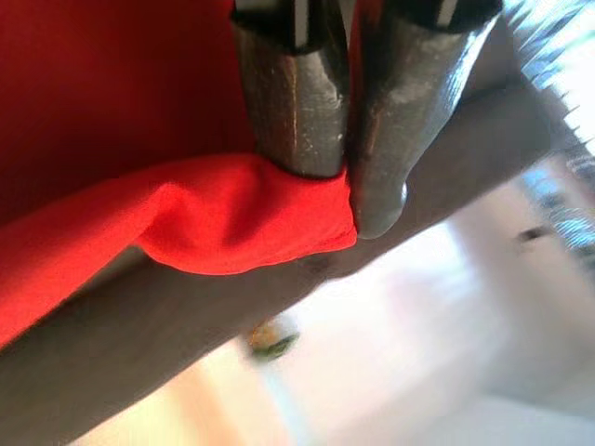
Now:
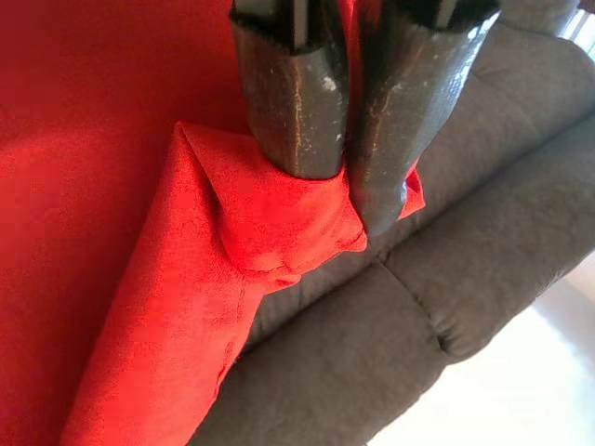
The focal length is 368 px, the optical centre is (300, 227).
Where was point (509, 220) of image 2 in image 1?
hidden
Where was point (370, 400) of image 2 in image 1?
[240, 322]
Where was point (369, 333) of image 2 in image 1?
[250, 271]
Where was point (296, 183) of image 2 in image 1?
moved
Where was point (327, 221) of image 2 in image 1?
moved
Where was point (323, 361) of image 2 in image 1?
[206, 289]
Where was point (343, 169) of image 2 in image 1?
on the gripper
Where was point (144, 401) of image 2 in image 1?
out of view
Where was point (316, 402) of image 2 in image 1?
[194, 318]
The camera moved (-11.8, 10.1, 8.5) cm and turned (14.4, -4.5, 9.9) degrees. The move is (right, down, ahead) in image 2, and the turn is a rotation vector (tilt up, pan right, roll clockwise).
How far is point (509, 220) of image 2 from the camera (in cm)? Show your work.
Match in image 1: hidden, so can't triangulate
Depth ≈ 64.9 cm
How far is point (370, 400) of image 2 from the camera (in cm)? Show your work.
Match in image 1: (240, 322)
Lens distortion: small
Without the rotation = (240, 322) rotated by (-14.4, 4.5, -9.9) degrees = (292, 436)
Parallax in x = 292 − 370 = -78 px
Pixels from centre = 292 − 300 = -8 px
Depth = (focal length × move right − pixels from centre × move ahead) / parallax = (368 × (-11.8) − (-8) × 8.5) / (-78) = (-4342.4 − (-68)) / (-78) = -4274.4 / (-78) = 54.8 cm
